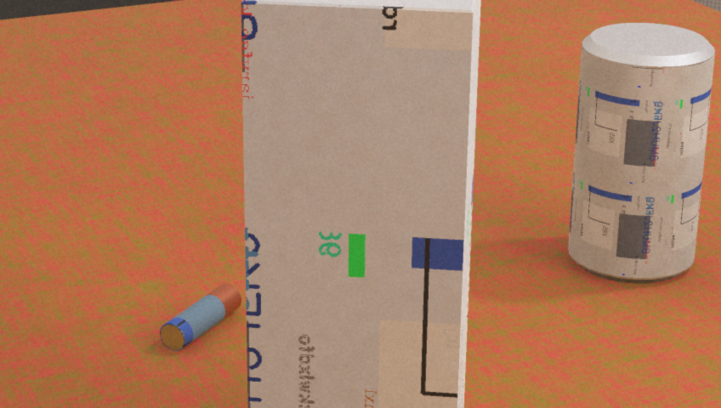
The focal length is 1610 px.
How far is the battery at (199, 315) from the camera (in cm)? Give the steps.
True size: about 1.4 cm
Edges: (192, 304), (208, 328)
Size in pixels = sqrt((208 - 192)^2 + (328 - 304)^2) = 29 px
Distance = focal length * true size / size in pixels = 1610 * 1.4 / 29 = 77.7 cm
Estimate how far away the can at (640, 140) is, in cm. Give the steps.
True size: about 13.3 cm
Edges: (628, 282), (650, 23)
Size in pixels = sqrt((650 - 628)^2 + (282 - 23)^2) = 260 px
Distance = focal length * true size / size in pixels = 1610 * 13.3 / 260 = 82.4 cm
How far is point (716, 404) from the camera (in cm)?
71.4
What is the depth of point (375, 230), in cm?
57.6
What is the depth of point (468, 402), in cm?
71.3
